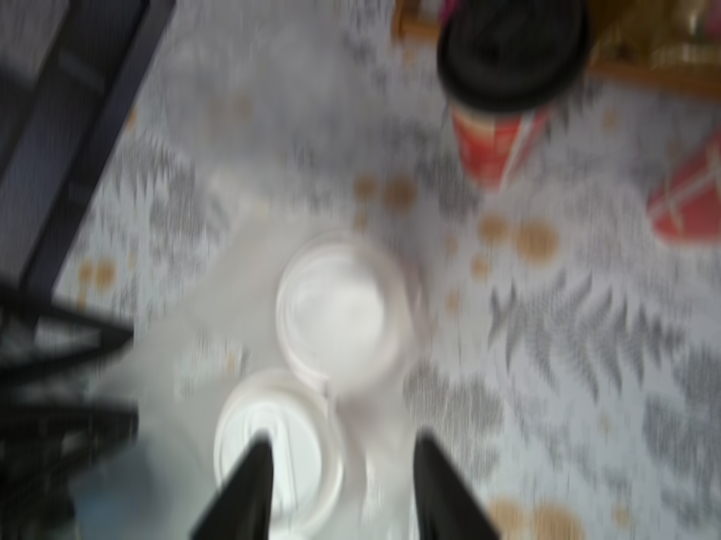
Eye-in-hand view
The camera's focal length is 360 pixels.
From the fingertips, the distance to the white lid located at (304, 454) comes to 13 centimetres.
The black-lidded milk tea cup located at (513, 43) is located 23 centimetres from the end effector's fingertips.
